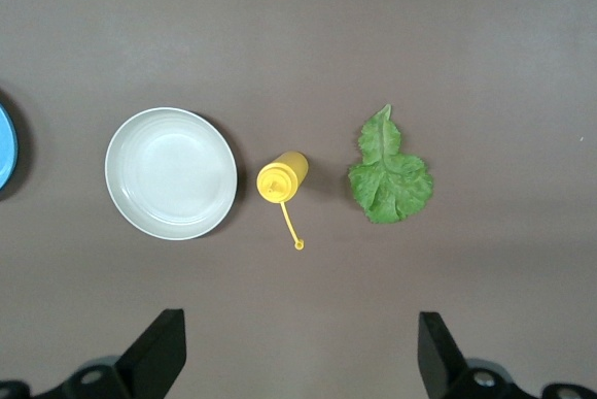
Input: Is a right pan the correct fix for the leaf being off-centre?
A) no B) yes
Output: B) yes
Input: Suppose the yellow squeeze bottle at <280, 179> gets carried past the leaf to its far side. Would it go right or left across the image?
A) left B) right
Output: B) right
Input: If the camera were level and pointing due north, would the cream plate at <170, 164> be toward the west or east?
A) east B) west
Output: B) west
